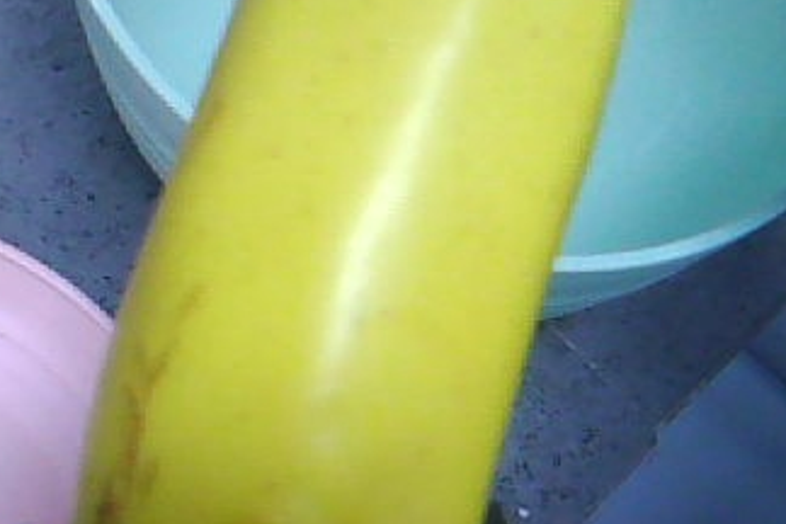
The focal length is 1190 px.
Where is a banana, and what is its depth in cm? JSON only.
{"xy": [333, 304], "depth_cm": 9.8}
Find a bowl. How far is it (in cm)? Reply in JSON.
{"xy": [753, 44], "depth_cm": 31.2}
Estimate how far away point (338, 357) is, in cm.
9.8
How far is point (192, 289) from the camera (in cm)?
10.2
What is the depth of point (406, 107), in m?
0.101
